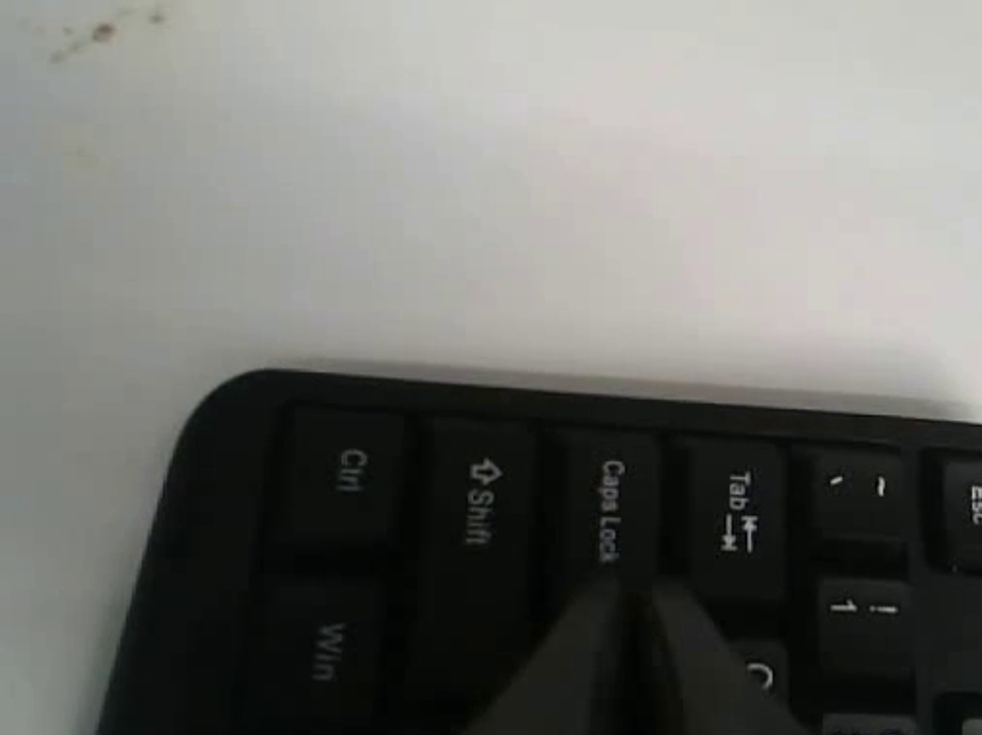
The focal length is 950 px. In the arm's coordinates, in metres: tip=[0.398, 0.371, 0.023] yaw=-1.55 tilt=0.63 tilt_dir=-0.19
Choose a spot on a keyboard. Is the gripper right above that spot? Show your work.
Keyboard: at (369, 547)
Going straight down, the gripper lands at: (595, 690)
Error right in the image ≈ -0.035 m
Error up in the image ≈ 0.020 m
Image right, in the arm's axes = (cos(yaw), sin(yaw)) = (cos(-1.55), sin(-1.55)) = (0.021, -1.000)
Image up, in the arm's axes = (-sin(yaw), cos(yaw)) = (1.000, 0.021)
Move = error right × image right + error up × image up = -0.035 × (0.021, -1.000) + 0.020 × (1.000, 0.021) = (0.019, 0.035) m
Goal = tip + move = (0.398, 0.371) + (0.019, 0.035) = (0.417, 0.406) m
Distance to move = √(0.019² + 0.035²) = 0.040 m
Lined up (within 0.02 m)? 0.040 ≥ 0.02, so no
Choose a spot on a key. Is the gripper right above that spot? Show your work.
Key: at (472, 635)
Going straight down, the gripper lands at: (595, 690)
Error right in the image ≈ -0.020 m
Error up in the image ≈ 0.007 m
Image right, in the arm's axes = (cos(yaw), sin(yaw)) = (cos(-1.55), sin(-1.55)) = (0.021, -1.000)
Image up, in the arm's axes = (-sin(yaw), cos(yaw)) = (1.000, 0.021)
Move = error right × image right + error up × image up = -0.020 × (0.021, -1.000) + 0.007 × (1.000, 0.021) = (0.007, 0.020) m
Goal = tip + move = (0.398, 0.371) + (0.007, 0.020) = (0.405, 0.391) m
Distance to move = √(0.007² + 0.020²) = 0.021 m
Lined up (within 0.02 m)? 0.021 ≥ 0.02, so no
